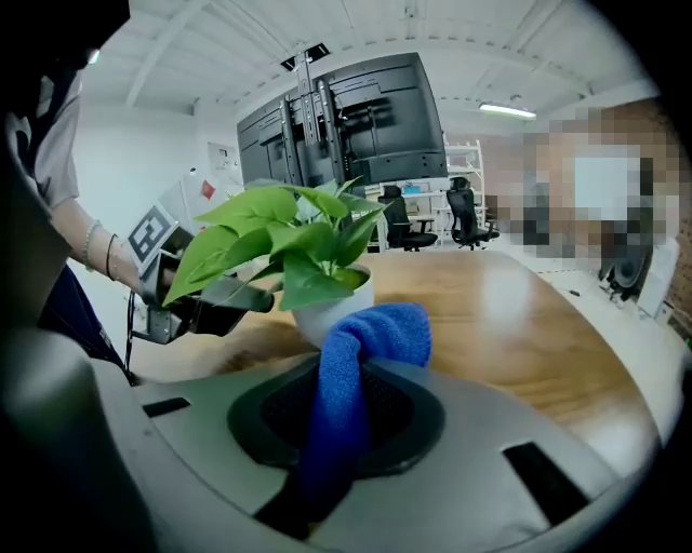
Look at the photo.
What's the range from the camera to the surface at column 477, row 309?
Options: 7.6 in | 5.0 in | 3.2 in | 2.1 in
7.6 in
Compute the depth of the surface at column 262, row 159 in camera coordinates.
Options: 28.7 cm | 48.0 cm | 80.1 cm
80.1 cm
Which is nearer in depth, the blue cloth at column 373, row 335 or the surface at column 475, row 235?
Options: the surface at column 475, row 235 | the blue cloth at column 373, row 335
the blue cloth at column 373, row 335
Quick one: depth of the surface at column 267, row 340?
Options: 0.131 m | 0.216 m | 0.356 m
0.216 m
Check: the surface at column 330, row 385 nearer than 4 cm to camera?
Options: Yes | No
No
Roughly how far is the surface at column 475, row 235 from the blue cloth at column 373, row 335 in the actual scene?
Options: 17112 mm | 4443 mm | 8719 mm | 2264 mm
2264 mm
